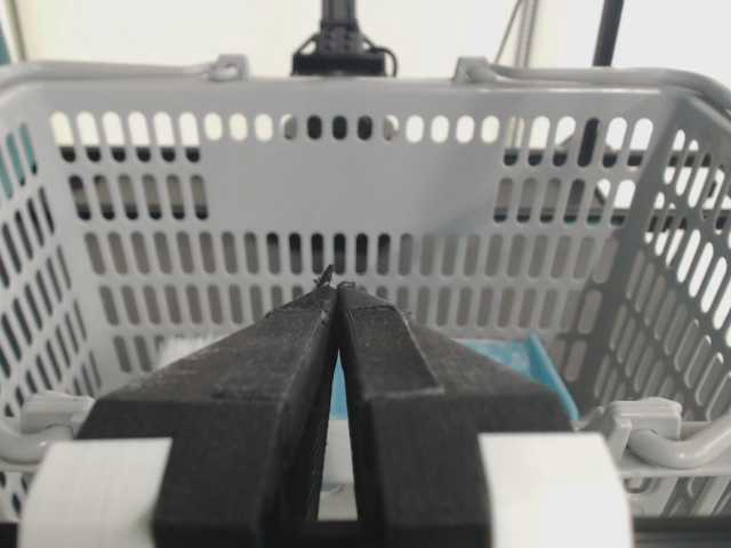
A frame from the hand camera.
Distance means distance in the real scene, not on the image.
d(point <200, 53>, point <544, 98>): 0.79 meters
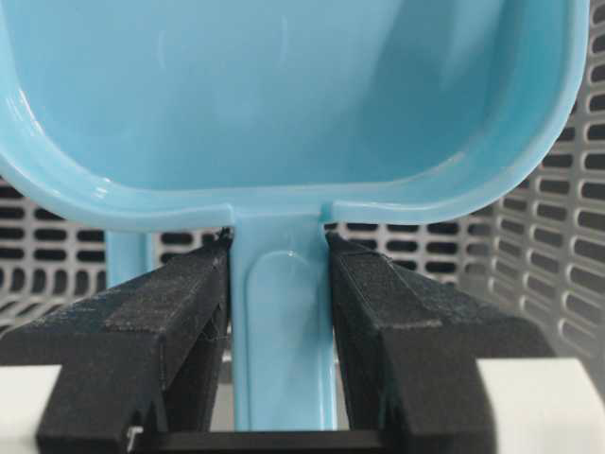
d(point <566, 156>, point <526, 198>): 0.04 meters
